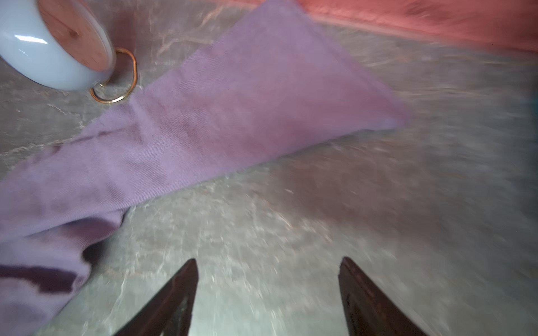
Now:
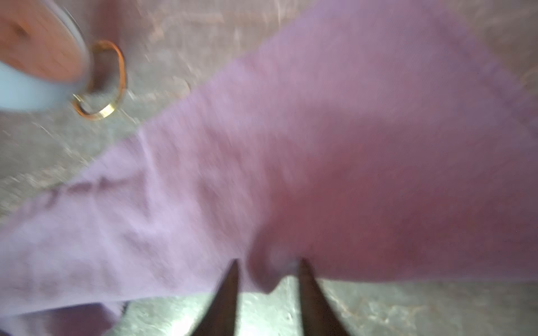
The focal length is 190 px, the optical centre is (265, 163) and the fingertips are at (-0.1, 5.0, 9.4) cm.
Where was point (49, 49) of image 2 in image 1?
[88, 49]
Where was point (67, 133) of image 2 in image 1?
[81, 113]
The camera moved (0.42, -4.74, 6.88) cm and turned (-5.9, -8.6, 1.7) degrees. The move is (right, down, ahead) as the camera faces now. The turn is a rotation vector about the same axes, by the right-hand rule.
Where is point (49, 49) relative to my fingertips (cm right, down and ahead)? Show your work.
Match in image 1: (88, 49)
Lens distortion: small
Without the rotation = (88, 49) rotated by (5.9, 8.6, -1.7) degrees = (123, 41)
Parallax in x = 123 - 49 = 74 px
Pixels from centre = 123 - 265 = -142 px
Depth = (focal length * move right - pixels from centre * move ahead) / parallax = (190 * 0.42 - (-142) * 6.88) / 74 = (79.8 - (-976.96)) / 74 = 1056.76 / 74 = 14.3 cm
Right of the camera ~ -16.4 cm
Down from the camera ~ -8.1 cm
Offset = (right, down, depth) - fingertips = (-16.4, -8.1, 14.3) - (-0.1, 5.0, 9.4) = (-16.3, -13.1, 4.9) cm
If I closed now, would that point be between the fingertips? no
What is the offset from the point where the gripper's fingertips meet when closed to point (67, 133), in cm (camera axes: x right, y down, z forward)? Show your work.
Match in image 1: (81, 113)
Lens distortion: small
Without the rotation = (81, 113) rotated by (5.9, 8.6, -1.7) degrees = (124, 104)
Parallax in x = 124 - 67 = 57 px
Pixels from centre = 124 - 265 = -141 px
Depth = (focal length * move right - pixels from centre * move ahead) / parallax = (190 * 0.42 - (-141) * 6.88) / 57 = (79.8 - (-970.08)) / 57 = 1049.88 / 57 = 18.4 cm
Right of the camera ~ -19.3 cm
Down from the camera ~ -2.8 cm
Offset = (right, down, depth) - fingertips = (-19.3, -2.8, 18.4) - (-0.1, 5.0, 9.4) = (-19.2, -7.8, 9.0) cm
If I closed now, would that point be between the fingertips? no
